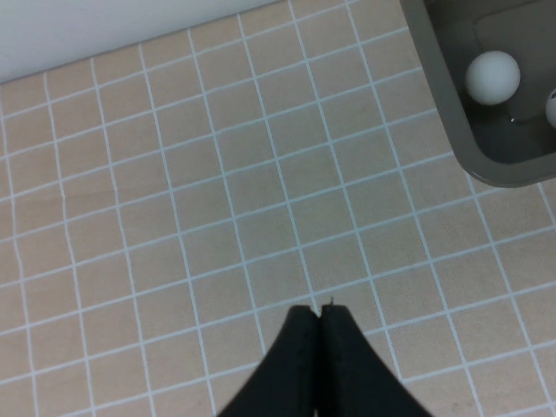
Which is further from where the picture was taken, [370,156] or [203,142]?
[203,142]

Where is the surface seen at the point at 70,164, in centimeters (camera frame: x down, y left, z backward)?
(-3.9, 18.5, -48.4)

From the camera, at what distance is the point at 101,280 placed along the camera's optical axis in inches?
17.69

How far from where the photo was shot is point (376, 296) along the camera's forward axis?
39.9 centimetres

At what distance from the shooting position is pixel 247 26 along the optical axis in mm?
482

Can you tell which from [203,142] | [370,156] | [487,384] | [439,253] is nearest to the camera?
[487,384]

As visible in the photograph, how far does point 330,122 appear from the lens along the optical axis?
1.451 ft

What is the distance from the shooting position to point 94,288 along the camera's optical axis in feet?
1.473

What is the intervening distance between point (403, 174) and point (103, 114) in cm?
27.6

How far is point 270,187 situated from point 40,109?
0.779 ft

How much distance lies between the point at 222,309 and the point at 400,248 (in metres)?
0.150

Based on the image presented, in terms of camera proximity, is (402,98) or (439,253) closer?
(439,253)

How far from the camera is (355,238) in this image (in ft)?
1.355

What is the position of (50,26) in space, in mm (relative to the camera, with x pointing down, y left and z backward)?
(-157, 196, -469)

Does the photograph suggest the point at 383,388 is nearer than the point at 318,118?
Yes

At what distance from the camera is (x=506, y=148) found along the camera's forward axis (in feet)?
1.321

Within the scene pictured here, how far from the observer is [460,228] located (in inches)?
15.66

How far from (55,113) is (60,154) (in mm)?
42

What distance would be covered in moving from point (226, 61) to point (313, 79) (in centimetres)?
8.3

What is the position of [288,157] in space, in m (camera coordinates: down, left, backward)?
(-0.043, -0.009, -0.442)

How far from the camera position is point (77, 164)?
0.482 m

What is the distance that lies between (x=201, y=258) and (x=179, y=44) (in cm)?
20.2

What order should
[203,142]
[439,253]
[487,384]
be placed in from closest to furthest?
[487,384], [439,253], [203,142]
